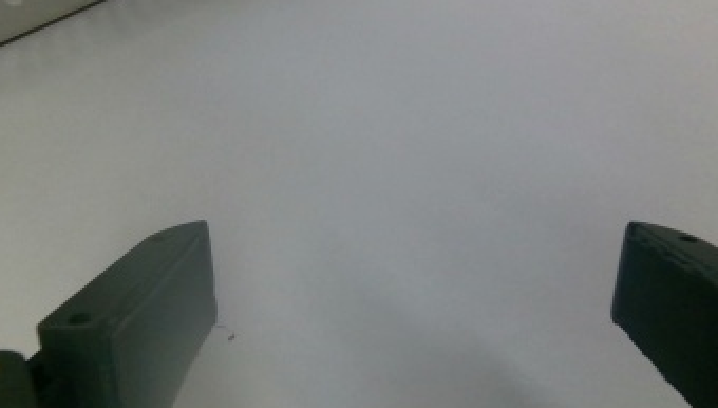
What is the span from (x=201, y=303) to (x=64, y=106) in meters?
0.216

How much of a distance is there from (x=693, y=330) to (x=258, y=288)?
0.129m

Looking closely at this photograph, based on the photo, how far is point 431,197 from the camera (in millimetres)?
182

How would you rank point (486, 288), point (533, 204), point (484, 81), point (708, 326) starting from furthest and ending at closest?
point (484, 81) → point (533, 204) → point (486, 288) → point (708, 326)

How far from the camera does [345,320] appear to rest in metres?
0.152

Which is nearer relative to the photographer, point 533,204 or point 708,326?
point 708,326

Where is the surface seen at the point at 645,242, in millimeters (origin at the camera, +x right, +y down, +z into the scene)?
(53, 7, 83)

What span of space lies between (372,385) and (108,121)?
19.1cm

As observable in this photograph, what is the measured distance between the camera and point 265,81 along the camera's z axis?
9.60 inches

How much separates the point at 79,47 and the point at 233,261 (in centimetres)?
20.9

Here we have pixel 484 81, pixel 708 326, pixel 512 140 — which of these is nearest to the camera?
pixel 708 326

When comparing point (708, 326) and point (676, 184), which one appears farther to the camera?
point (676, 184)

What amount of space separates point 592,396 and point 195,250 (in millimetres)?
116

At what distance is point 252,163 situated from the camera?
205 millimetres

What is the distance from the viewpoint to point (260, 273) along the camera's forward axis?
0.550 feet

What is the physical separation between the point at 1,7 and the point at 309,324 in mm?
291

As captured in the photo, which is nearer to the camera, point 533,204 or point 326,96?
point 533,204

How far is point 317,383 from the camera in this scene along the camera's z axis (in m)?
0.140

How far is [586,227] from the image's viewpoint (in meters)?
0.165

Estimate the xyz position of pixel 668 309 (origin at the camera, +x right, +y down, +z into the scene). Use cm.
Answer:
(5.3, 1.8, 7.7)

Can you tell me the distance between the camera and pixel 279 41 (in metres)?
0.267

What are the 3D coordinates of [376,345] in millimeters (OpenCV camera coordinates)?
(6, 45, 146)

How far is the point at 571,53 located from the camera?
0.755 feet
